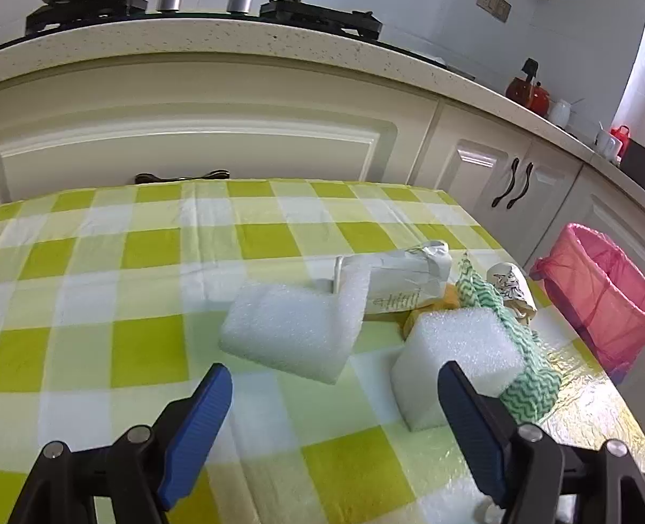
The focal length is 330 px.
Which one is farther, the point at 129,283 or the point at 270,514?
the point at 129,283

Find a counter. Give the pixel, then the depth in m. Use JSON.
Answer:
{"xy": [209, 43], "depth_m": 0.284}

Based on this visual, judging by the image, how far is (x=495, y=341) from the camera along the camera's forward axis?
0.180 m

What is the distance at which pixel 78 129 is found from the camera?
0.986 ft

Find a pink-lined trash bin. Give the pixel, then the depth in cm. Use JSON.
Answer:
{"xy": [609, 301], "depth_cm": 30.1}

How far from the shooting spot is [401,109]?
17.65 inches

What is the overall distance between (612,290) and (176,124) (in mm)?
587

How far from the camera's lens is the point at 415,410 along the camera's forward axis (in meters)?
0.187

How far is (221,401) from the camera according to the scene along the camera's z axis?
0.345 feet

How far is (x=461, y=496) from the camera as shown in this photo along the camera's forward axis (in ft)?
0.523

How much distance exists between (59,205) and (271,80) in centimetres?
29.9

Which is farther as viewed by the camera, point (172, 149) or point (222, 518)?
point (172, 149)

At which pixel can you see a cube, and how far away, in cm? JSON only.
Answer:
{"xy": [460, 334], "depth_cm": 18.3}

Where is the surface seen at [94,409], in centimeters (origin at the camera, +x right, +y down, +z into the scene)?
(-14.4, 8.9, 15.5)

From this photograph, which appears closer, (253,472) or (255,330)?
(253,472)

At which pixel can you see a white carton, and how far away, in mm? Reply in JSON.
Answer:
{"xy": [401, 275], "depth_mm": 235}

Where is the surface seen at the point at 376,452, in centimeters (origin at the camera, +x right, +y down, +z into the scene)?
(3.3, 11.8, 17.9)

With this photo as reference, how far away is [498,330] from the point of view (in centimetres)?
18.8

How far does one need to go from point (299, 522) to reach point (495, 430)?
130 millimetres

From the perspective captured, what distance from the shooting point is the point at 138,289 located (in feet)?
0.780

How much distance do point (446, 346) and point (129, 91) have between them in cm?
40.7
